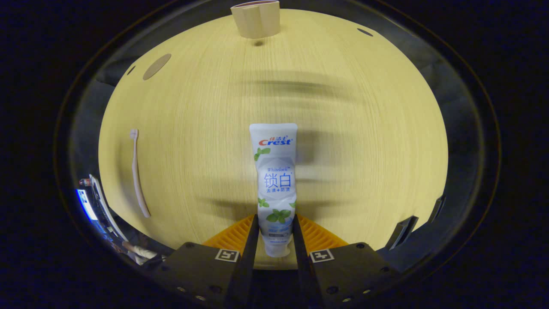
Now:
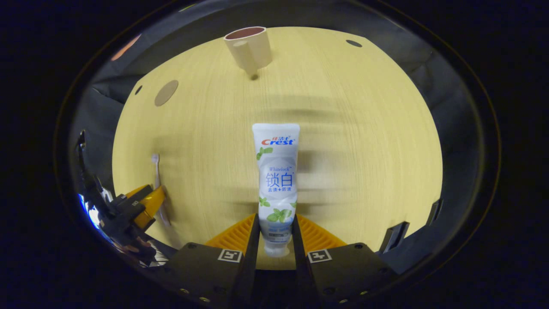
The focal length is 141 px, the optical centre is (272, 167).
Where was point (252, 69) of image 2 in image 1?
[257, 35]
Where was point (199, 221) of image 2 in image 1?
[179, 208]
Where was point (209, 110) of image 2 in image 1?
[200, 74]
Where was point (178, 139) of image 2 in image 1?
[160, 108]
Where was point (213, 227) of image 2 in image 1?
[195, 216]
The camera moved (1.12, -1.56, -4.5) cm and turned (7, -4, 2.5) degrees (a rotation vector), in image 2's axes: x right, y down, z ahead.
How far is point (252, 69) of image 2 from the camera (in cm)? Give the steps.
In image 1: (257, 35)
Lens distortion: too large to triangulate
Depth ≈ 17.6 cm
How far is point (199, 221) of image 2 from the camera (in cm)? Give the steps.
In image 1: (179, 208)
Lens distortion: too large to triangulate
Depth ≈ 18.3 cm
